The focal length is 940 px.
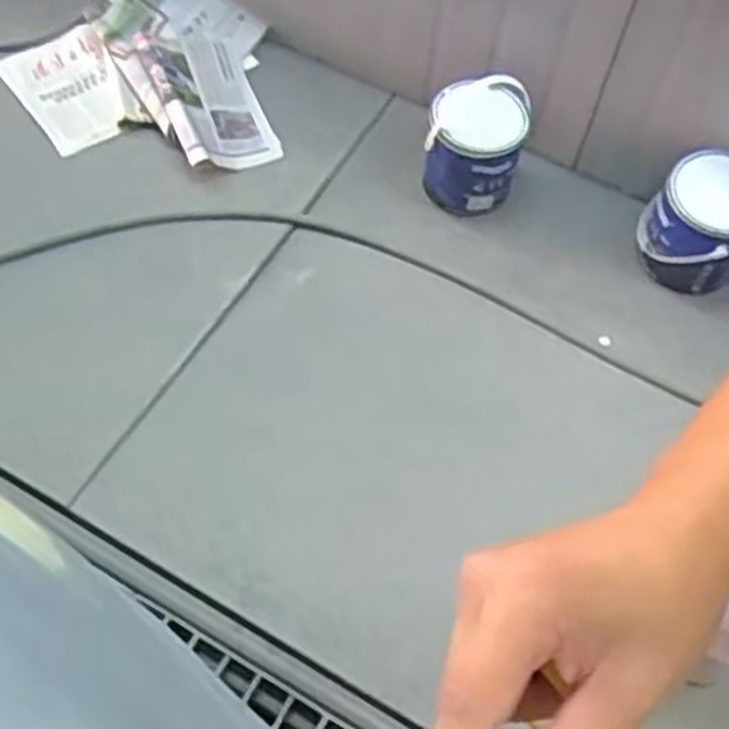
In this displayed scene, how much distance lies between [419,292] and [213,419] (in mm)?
370

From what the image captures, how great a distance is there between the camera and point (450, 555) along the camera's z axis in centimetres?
118.1

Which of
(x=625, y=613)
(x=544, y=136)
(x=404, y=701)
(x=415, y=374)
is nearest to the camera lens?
(x=625, y=613)

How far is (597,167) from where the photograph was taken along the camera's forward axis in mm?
1483

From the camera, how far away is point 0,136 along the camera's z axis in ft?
4.828

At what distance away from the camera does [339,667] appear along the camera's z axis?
1.105 meters

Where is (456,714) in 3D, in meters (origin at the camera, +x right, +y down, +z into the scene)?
(0.029, 0.109, 0.298)

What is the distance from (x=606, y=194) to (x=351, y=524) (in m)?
0.681

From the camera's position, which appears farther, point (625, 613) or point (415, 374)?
point (415, 374)

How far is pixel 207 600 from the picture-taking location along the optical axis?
1.143 metres

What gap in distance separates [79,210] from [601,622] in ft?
4.315

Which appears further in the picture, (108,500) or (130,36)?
(130,36)

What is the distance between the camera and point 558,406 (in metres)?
1.290

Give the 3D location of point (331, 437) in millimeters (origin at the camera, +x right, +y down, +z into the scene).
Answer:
(-43, 94, 1226)

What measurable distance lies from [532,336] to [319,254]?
34.0 cm

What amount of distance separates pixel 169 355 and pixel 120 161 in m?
0.336

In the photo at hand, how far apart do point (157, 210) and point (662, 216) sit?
0.753 meters

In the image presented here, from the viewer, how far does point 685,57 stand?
4.215 ft

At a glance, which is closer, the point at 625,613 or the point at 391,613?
the point at 625,613

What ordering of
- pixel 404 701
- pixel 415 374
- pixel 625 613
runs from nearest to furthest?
pixel 625 613 → pixel 404 701 → pixel 415 374

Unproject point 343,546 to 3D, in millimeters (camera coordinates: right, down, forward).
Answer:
(-26, 225, 1178)

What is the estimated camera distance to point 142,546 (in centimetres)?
115.8

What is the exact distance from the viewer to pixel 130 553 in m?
1.155
